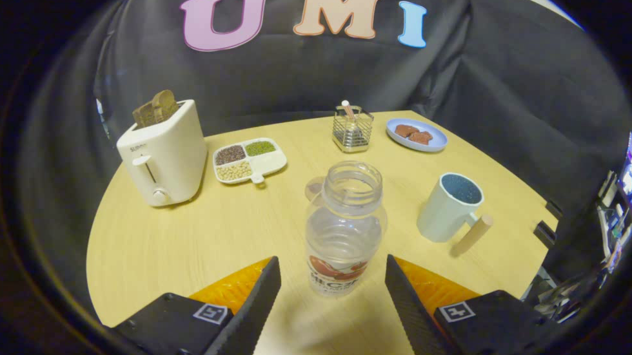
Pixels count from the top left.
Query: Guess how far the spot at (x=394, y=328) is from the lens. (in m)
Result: Depth: 0.180 metres.
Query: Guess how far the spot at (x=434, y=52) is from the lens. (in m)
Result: Depth: 0.721 metres.
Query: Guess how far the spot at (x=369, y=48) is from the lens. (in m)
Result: Depth: 0.651 metres.
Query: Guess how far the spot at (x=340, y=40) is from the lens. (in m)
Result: Depth: 0.599 metres.
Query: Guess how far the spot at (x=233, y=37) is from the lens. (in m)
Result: Depth: 0.478 metres.
